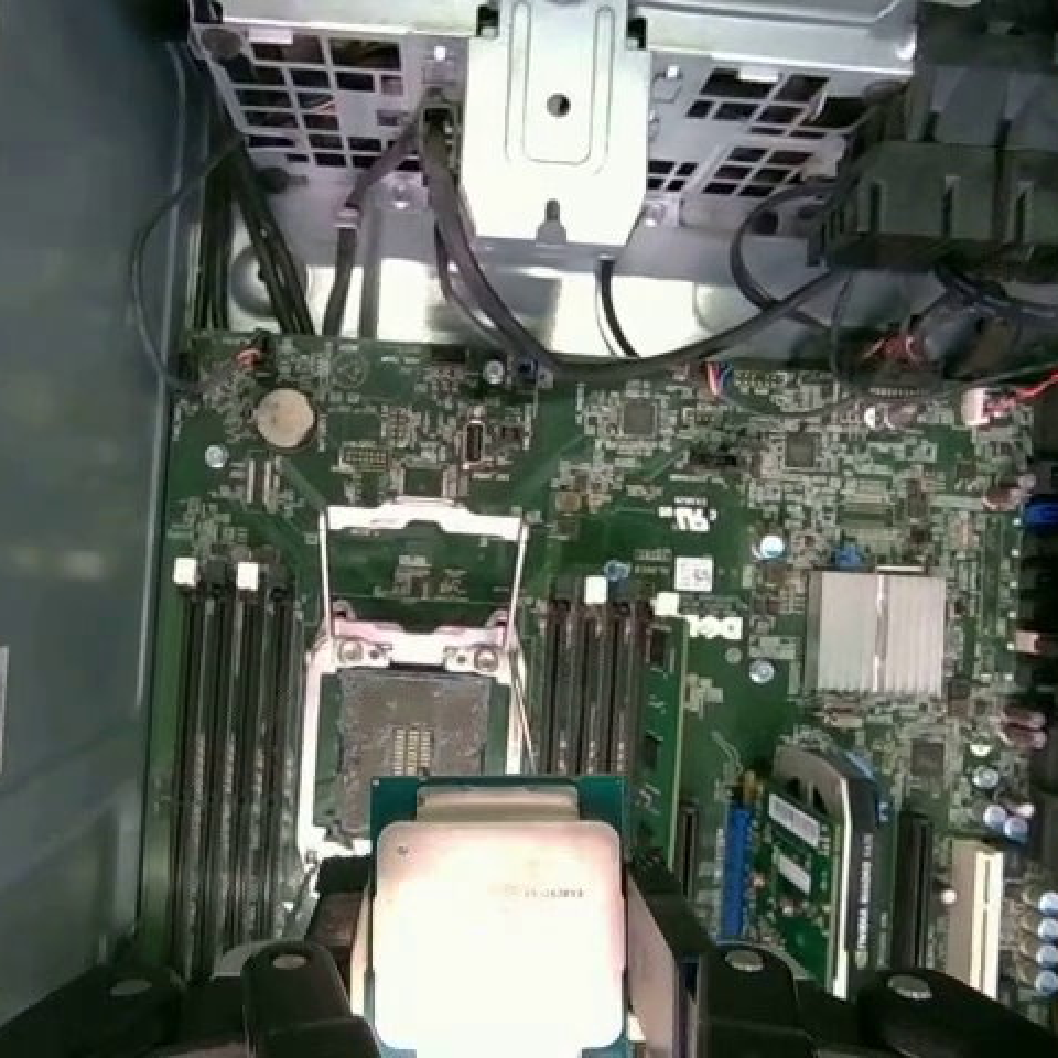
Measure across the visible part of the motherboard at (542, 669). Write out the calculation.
Actual size ≈ 30.0 cm
Edges: (158, 651), (1012, 693)
Apparent size = √((1012 - 158)² + (693 - 651)²) = 855 px
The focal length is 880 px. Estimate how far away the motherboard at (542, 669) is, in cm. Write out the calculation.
Depth = focal length · actual size / apparent size = 880 · 30.0 / 855 = 30.9 cm
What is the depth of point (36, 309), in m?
0.20
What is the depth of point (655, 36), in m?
0.23
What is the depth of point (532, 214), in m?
0.23
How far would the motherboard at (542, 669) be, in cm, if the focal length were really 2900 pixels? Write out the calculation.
Depth = focal length · actual size / apparent size = 2900 · 30.0 / 855 = 101.8 cm
